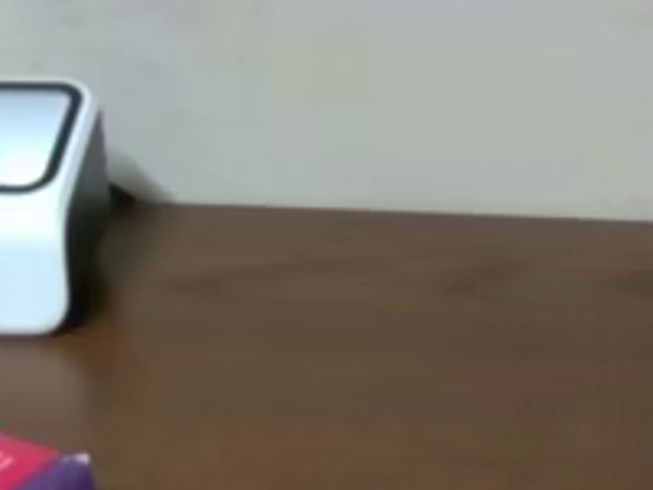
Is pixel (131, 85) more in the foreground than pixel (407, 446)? nope
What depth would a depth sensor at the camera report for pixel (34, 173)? 502 millimetres
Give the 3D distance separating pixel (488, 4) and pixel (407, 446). 261 millimetres
